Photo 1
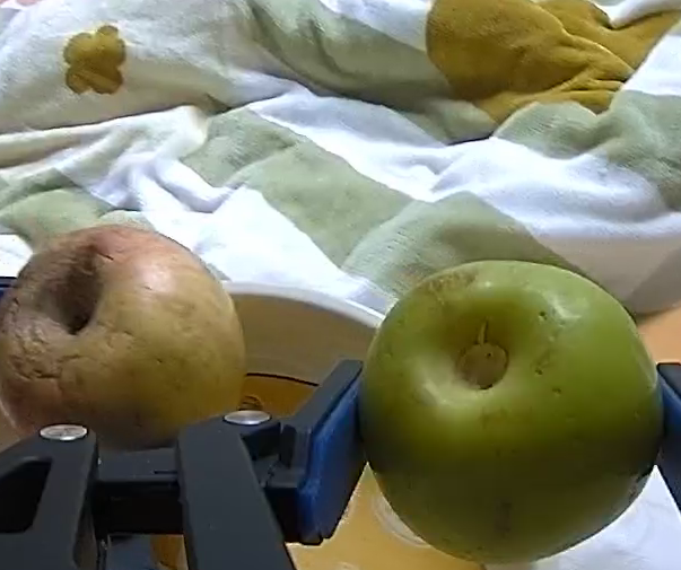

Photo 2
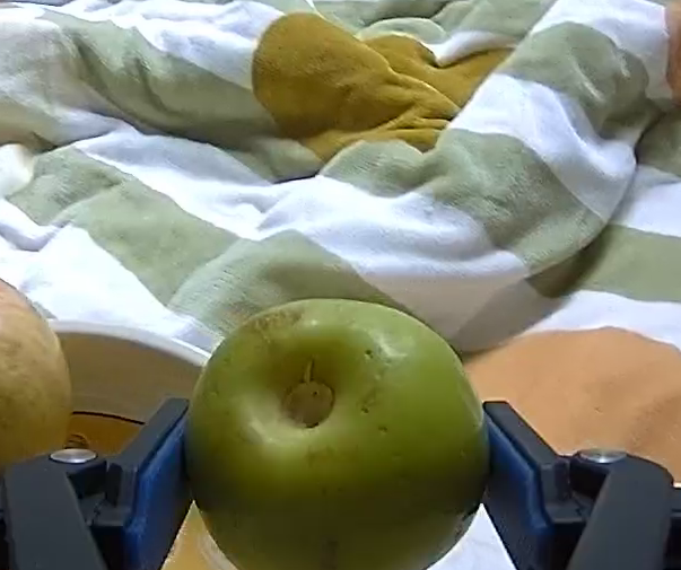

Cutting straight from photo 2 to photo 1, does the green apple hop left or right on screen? Right.
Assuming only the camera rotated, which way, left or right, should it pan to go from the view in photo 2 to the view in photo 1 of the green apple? Left.
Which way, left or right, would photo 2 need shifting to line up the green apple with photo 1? Right.
